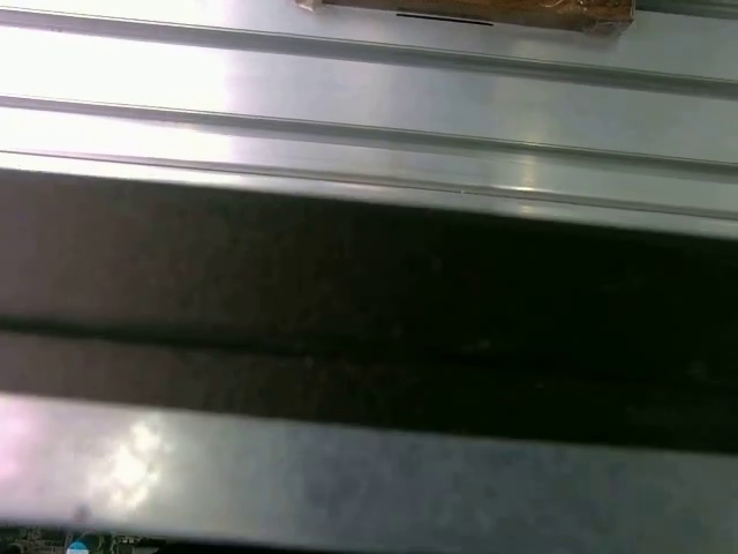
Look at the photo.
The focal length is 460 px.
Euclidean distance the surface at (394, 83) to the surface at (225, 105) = 7.7 cm
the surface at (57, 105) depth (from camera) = 20.4 cm
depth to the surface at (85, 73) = 20.4 cm
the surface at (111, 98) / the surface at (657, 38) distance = 25.3 cm
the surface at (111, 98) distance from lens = 20.4 cm
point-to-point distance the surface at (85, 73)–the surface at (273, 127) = 8.8 cm
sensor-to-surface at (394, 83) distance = 20.7 cm
